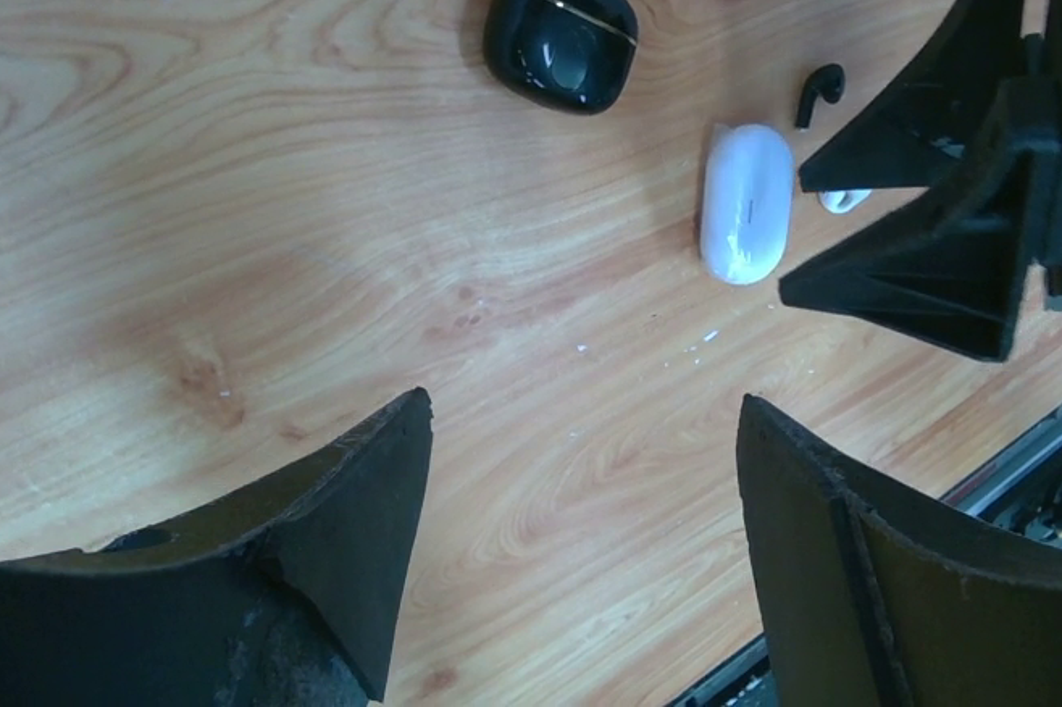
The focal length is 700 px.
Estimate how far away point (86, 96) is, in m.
0.188
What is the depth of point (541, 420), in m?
0.296
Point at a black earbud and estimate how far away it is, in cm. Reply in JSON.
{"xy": [819, 89], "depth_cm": 31.2}
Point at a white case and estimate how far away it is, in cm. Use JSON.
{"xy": [748, 202], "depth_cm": 28.9}
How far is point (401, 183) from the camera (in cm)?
23.8
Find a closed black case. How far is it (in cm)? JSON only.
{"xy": [562, 33], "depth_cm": 22.6}
